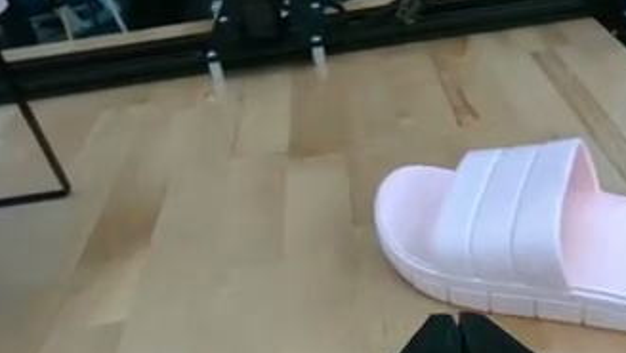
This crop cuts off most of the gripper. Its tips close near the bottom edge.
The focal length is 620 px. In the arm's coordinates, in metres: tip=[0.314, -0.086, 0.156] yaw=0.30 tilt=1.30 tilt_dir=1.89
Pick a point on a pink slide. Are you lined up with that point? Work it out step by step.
Pink slide: pixel (605, 241)
Spot straight below the gripper: below the picture
Error right in the picture ≈ 0.091 m
Error up in the picture ≈ 0.197 m
Picture right, in the arm's axes = (cos(yaw), sin(yaw)) = (cos(0.30), sin(0.30)) = (0.955, 0.296)
Picture up, in the arm's axes = (-sin(yaw), cos(yaw)) = (-0.296, 0.955)
Move = error right × picture right + error up × picture up = 0.091 × (0.955, 0.296) + 0.197 × (-0.296, 0.955) = (0.029, 0.215) m
Goal = tip + move = (0.314, -0.086) + (0.029, 0.215) = (0.343, 0.129) m
Distance to move = √(0.029² + 0.215²) = 0.217 m
Lined up (within 0.02 m)? 0.217 ≥ 0.02, so no
